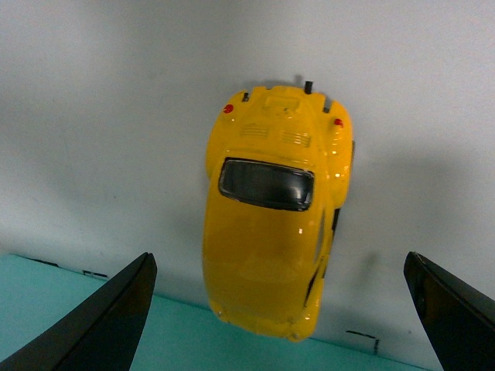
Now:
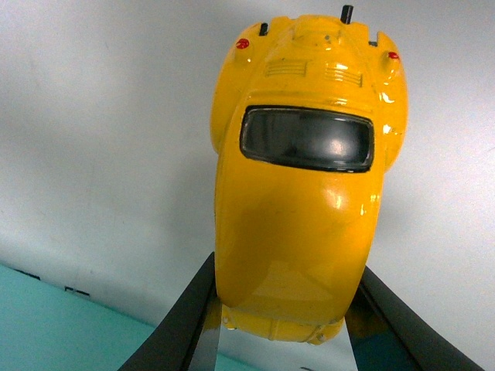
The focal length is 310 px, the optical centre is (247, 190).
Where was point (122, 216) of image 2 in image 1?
[115, 192]
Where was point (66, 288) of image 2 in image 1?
[84, 272]
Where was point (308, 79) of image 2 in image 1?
moved
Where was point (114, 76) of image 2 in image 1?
[57, 27]
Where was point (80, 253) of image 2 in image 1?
[87, 236]
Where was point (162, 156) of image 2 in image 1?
[137, 116]
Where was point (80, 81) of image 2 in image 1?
[25, 43]
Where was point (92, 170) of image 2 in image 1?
[71, 147]
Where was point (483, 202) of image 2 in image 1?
out of view
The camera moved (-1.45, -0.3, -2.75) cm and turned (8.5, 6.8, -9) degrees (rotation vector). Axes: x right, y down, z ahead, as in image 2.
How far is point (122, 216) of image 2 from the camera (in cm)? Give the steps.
In image 1: (115, 192)
Lens distortion: small
With the camera's turn undone = (115, 192) rotated by (-8.5, -6.8, 9) degrees = (66, 214)
Parallax in x = 66 - 122 = -56 px
Pixels from centre = 66 - 247 = -181 px
Depth = (focal length · move right - pixels from centre · move ahead) / parallax = (310 · (-1.45) - (-181) · (-2.75)) / (-56) = (-449.5 - 497.75) / (-56) = -947.25 / (-56) = 16.9 cm
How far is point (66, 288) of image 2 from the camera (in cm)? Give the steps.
In image 1: (84, 272)
Lens distortion: small
With the camera's turn undone = (84, 272) rotated by (-8.5, -6.8, 9) degrees = (8, 298)
Parallax in x = 8 - 66 = -58 px
Pixels from centre = 8 - 247 = -239 px
Depth = (focal length · move right - pixels from centre · move ahead) / parallax = (310 · (-1.45) - (-239) · (-2.75)) / (-58) = (-449.5 - 657.25) / (-58) = -1106.75 / (-58) = 19.1 cm
